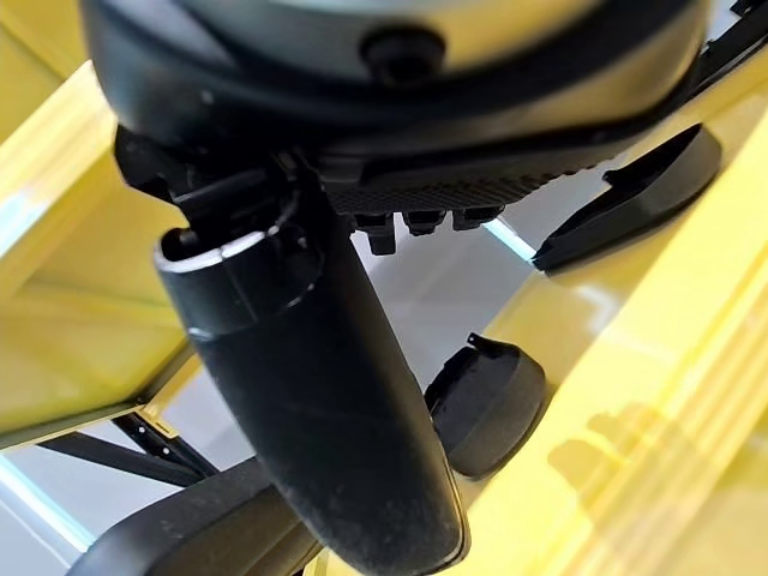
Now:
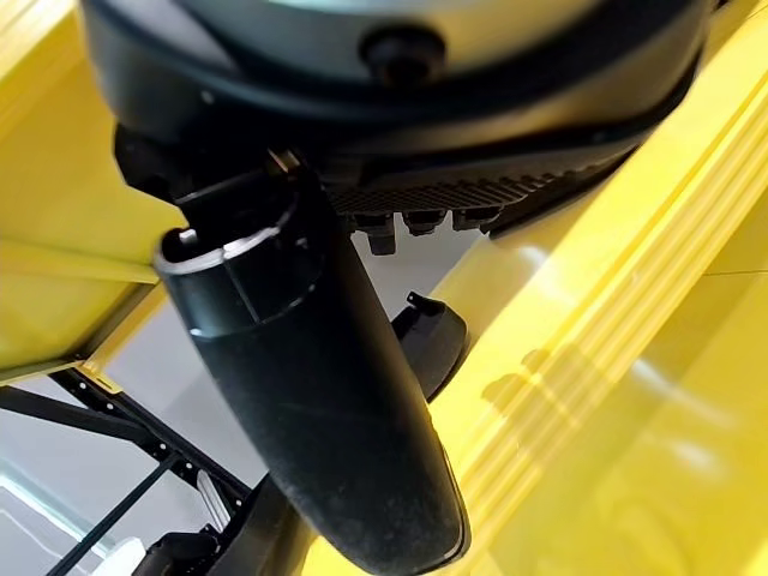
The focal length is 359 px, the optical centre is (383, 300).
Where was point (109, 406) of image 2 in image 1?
[166, 450]
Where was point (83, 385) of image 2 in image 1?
[142, 430]
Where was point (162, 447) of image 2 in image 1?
hidden
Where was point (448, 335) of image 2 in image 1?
[525, 382]
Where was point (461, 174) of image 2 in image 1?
on the gripper
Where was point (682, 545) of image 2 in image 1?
out of view
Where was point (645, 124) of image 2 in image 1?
on the gripper
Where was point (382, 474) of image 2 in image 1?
on the gripper
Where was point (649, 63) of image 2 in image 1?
on the gripper
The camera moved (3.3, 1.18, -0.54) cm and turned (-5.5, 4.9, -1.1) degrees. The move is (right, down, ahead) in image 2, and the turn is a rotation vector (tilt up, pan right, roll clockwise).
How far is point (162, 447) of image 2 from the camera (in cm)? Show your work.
Same point in image 1: hidden, so can't triangulate
Estimated depth ≈ 62.4 cm
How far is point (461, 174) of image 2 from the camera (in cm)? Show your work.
Same point in image 1: it moves with the camera, so can't triangulate
Estimated depth ≈ 5.8 cm
